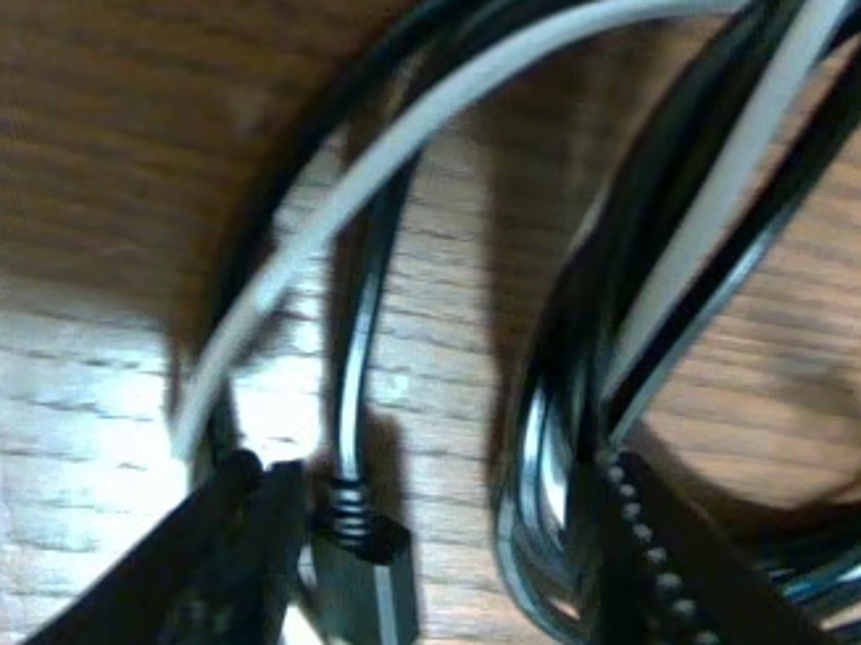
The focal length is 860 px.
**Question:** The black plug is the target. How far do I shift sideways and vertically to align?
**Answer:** Left by 0.009 m, down by 0.018 m

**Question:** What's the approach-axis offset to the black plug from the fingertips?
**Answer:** 0.010 m

